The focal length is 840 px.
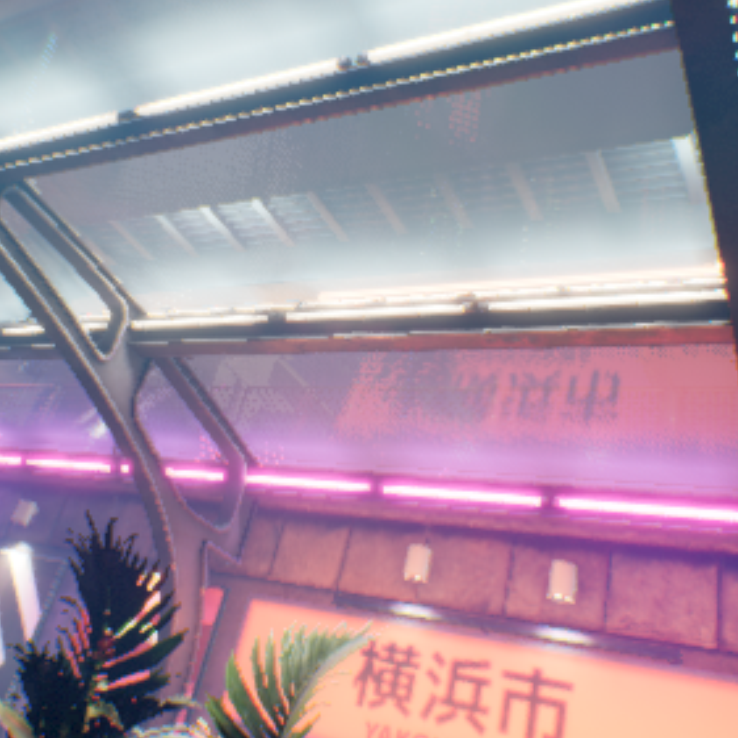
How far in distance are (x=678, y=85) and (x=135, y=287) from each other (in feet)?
56.4

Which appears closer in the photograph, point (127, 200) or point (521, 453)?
point (521, 453)

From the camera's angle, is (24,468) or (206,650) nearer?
(206,650)

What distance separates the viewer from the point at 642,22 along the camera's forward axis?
5.38 metres

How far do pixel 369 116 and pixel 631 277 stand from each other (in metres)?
7.12

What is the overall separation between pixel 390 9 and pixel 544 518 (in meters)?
10.6

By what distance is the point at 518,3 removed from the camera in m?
15.2

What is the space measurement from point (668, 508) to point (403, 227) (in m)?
13.1

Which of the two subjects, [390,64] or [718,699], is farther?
[718,699]

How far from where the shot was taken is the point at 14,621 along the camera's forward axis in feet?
46.9

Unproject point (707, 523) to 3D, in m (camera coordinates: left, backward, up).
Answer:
(-3.58, -9.59, -1.59)

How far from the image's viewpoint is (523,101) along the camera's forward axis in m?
15.2

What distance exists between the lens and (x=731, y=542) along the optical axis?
10157 millimetres

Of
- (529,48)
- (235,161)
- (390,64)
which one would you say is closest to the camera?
(529,48)

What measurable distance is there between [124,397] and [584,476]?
6043mm

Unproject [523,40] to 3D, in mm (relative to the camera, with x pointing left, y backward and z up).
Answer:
(-1068, -5792, 2323)

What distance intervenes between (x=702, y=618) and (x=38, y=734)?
24.0 ft

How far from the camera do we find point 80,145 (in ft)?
25.8

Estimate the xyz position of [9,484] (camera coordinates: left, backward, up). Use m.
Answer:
(7.13, -16.29, -2.20)

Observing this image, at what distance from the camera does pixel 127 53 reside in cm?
1871

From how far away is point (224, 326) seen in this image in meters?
9.93

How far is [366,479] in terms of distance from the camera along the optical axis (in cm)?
1170

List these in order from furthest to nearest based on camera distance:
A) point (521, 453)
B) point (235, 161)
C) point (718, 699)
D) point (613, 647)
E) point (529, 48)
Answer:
point (235, 161)
point (521, 453)
point (613, 647)
point (718, 699)
point (529, 48)
